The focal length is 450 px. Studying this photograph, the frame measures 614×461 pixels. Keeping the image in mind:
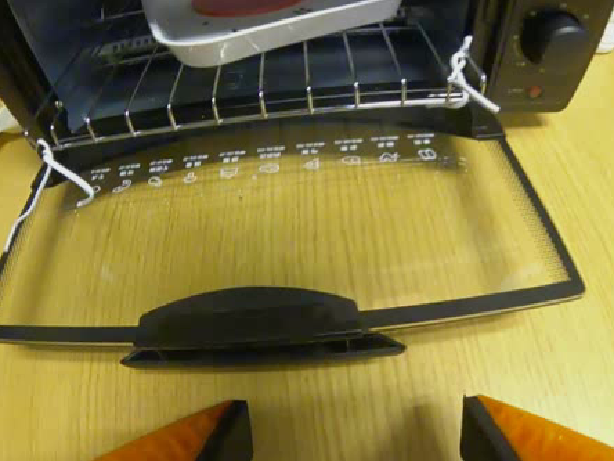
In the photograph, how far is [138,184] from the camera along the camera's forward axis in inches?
10.30

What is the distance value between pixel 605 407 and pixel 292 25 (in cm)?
26.3

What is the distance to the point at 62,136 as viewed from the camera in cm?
22.5

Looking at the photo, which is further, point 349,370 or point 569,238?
point 569,238

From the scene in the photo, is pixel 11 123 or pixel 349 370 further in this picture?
pixel 11 123

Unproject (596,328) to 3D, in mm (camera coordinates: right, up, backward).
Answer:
(140, -56, -184)

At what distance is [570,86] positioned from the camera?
0.748 ft

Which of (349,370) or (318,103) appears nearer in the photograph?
(349,370)

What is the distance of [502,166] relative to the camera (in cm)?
24.9

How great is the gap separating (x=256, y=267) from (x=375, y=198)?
0.250 ft

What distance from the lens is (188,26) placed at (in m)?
0.220

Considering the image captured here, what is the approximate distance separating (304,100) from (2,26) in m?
0.168

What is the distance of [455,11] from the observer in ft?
0.692

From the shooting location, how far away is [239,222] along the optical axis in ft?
0.786

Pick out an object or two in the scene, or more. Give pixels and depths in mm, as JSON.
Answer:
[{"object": "oven", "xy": [291, 0], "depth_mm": 228}]

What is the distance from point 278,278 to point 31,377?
15.1cm

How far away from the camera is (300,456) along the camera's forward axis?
16.9cm

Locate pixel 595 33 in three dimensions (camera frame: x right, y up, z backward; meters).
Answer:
(0.158, 0.127, -0.193)
